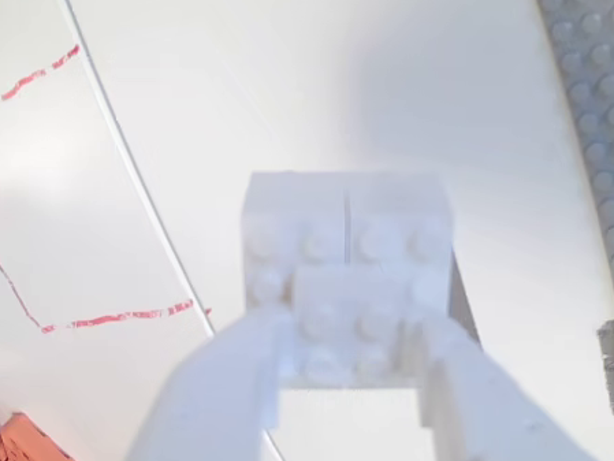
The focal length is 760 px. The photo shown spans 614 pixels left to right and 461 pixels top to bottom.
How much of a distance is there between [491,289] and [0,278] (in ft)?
0.661

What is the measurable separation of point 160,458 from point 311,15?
144 mm

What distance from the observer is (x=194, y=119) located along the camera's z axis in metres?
0.222

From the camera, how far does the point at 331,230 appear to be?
11.8 centimetres

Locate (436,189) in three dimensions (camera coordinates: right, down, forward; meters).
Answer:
(0.022, -0.007, 0.126)

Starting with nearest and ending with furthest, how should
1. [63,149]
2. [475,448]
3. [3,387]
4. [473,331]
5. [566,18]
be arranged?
[475,448]
[566,18]
[473,331]
[63,149]
[3,387]

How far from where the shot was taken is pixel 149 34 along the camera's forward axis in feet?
0.702

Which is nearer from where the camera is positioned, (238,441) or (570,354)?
(238,441)

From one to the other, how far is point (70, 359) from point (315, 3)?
0.616 feet

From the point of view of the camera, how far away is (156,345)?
27.3 cm

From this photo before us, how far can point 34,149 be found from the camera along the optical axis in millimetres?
252

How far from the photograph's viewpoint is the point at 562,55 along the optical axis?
0.172 m

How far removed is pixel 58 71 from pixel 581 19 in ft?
0.540

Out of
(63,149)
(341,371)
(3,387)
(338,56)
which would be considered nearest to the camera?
(341,371)

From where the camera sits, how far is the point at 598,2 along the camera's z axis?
16.2cm

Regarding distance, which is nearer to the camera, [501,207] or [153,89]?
[501,207]

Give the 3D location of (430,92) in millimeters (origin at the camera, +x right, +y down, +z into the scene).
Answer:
(32, -36, 191)

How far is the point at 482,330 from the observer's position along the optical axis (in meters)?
0.218

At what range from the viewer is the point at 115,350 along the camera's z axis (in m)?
0.284

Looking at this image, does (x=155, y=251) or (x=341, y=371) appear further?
(x=155, y=251)

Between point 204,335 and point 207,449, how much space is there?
0.185 meters

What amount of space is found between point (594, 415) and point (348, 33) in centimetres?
14.1

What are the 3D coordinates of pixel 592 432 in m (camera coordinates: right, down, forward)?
(0.093, 0.068, 0.221)
